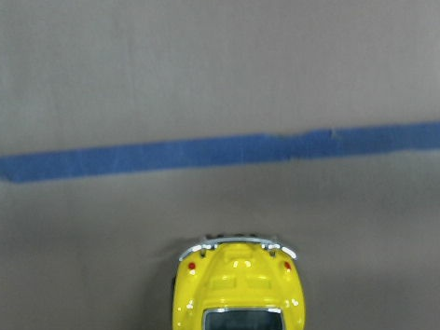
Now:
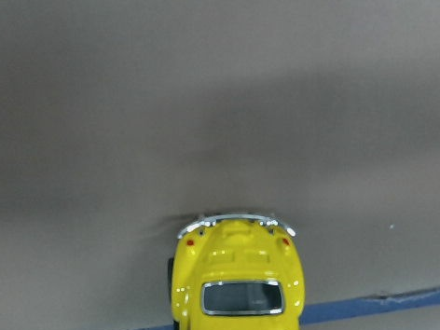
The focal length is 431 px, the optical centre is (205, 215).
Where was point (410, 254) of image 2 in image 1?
out of view
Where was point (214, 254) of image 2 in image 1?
moved
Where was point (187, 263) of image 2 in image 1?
moved
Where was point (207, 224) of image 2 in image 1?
moved
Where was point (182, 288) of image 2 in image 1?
moved
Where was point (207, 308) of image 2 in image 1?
moved
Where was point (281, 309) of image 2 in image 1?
moved
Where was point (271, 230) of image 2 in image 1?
moved
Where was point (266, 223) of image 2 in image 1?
moved
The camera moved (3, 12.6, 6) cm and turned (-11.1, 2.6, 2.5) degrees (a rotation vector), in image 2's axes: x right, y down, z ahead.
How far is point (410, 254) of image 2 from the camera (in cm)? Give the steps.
Same point in image 1: out of view, so can't triangulate
Estimated depth ≈ 18.4 cm
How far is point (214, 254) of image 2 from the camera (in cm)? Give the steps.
Same point in image 1: it moved, so can't triangulate
Estimated depth ≈ 14.5 cm
